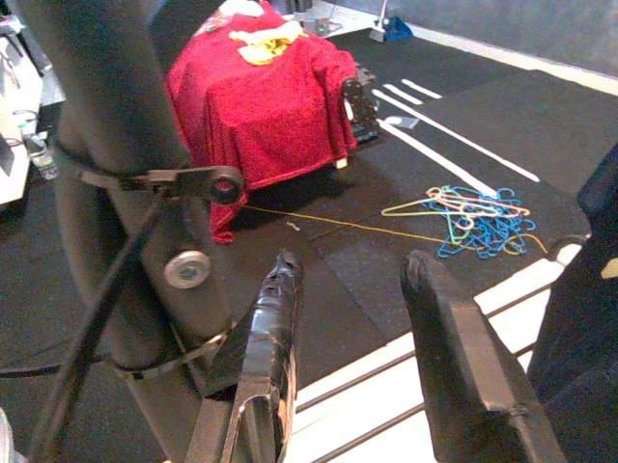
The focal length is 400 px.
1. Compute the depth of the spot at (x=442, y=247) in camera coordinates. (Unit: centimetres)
114.8 cm.
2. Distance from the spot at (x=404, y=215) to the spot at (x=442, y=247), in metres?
0.177 m.
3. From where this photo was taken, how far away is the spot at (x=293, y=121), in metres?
1.102 m.
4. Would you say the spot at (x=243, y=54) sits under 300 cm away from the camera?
Yes.
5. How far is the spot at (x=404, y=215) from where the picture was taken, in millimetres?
1267 mm.
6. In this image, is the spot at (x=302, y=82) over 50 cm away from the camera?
Yes.
